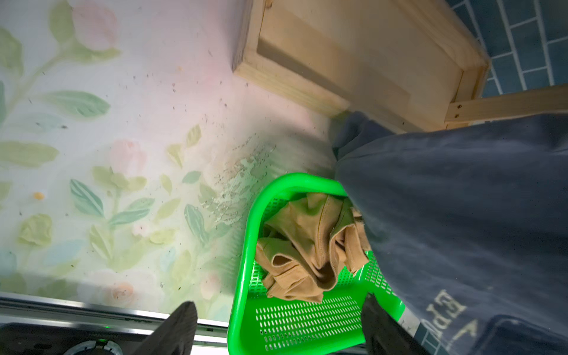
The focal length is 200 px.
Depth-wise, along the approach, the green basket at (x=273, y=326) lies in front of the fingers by 13 centimetres.
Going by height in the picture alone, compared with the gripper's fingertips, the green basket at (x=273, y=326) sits lower.
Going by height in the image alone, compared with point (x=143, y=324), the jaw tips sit higher.
